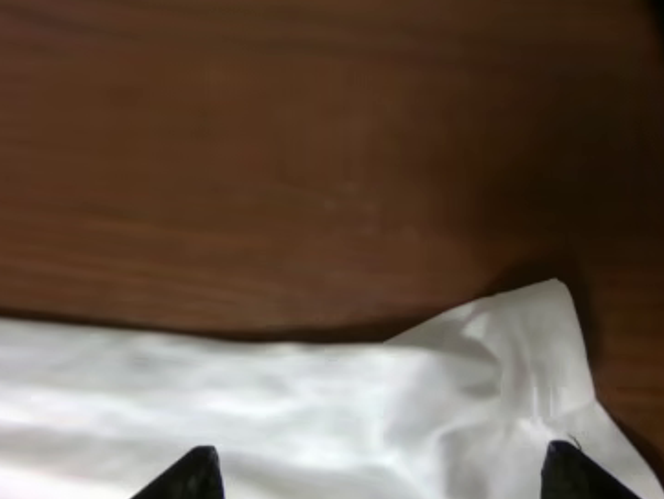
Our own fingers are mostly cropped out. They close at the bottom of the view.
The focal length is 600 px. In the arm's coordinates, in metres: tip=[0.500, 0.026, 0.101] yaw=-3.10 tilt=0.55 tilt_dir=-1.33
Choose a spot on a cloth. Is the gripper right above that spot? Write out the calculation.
Cloth: pixel (376, 479)
Going straight down, the gripper lands at: (413, 420)
Error right in the picture ~ -0.013 m
Error up in the picture ~ -0.020 m
Picture right, in the arm's axes = (cos(yaw), sin(yaw)) = (cos(-3.10), sin(-3.10)) = (-0.999, -0.042)
Picture up, in the arm's axes = (-sin(yaw), cos(yaw)) = (0.042, -0.999)
Move = error right * picture right + error up * picture up = -0.013 * (-0.999, -0.042) + (-0.020) * (0.042, -0.999) = (0.012, 0.021) m
Target = tip + move = (0.500, 0.026) + (0.012, 0.021) = (0.512, 0.047) m
Length of the move = sqrt(0.012**2 + 0.021**2) = 0.024 m
Lined up (within 0.02 m)? 0.024 >= 0.02, so no
